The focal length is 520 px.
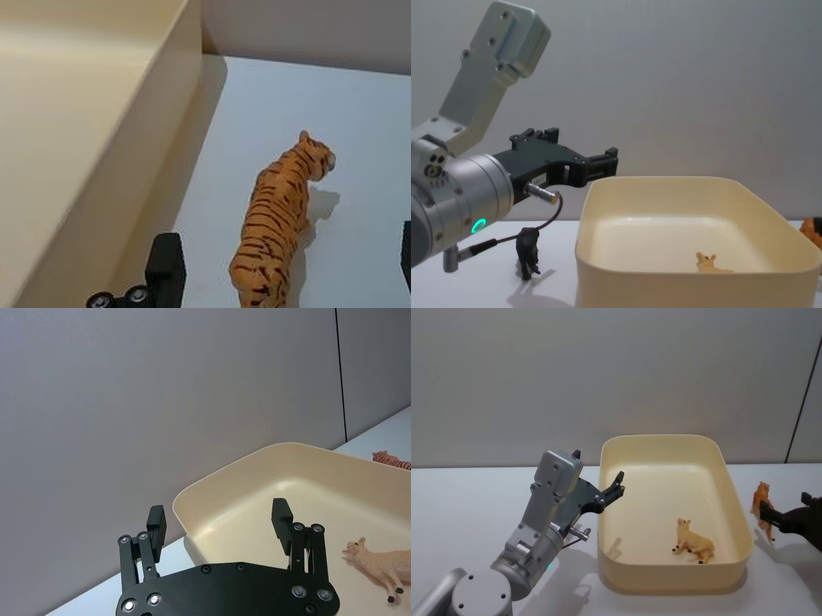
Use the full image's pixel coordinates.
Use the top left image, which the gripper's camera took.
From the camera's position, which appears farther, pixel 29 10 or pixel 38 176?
pixel 29 10

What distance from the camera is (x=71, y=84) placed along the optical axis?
1.216ft

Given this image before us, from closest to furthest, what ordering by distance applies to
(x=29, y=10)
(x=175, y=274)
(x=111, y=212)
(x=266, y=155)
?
(x=175, y=274)
(x=111, y=212)
(x=266, y=155)
(x=29, y=10)

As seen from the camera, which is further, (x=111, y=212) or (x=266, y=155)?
(x=266, y=155)

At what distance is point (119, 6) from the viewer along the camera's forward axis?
36.9 centimetres

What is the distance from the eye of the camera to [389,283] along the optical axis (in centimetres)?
24.9

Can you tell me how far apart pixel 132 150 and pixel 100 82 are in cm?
14.3

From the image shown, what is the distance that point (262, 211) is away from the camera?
0.217 metres

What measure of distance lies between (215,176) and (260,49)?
0.406 feet

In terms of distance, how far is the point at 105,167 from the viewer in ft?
0.703

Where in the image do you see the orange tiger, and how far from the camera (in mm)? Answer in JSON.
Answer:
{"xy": [275, 232], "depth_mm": 209}

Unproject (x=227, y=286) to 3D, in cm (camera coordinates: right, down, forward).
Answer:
(1.1, 6.5, 25.7)

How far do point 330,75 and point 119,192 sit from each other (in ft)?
0.617

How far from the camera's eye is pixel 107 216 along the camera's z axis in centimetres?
22.7

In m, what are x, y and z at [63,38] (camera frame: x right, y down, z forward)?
(-0.102, -0.085, 0.395)

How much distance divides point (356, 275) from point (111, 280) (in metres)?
0.118

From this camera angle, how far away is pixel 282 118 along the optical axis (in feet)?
1.088

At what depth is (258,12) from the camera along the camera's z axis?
360 mm
